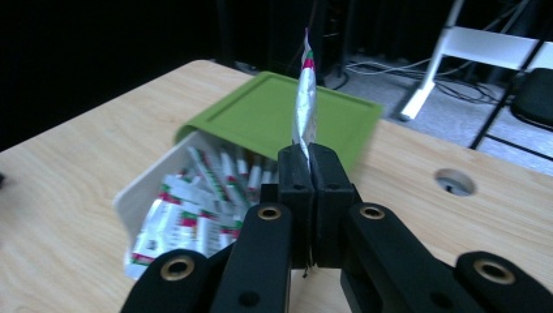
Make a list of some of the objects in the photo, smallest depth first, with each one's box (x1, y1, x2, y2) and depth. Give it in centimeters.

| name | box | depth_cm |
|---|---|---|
| white plastic box | [113, 130, 223, 267] | 21.8 |
| green plastic lid | [175, 72, 382, 171] | 25.7 |
| black chair | [470, 27, 553, 162] | 84.3 |
| white metal stand | [399, 0, 553, 121] | 134.5 |

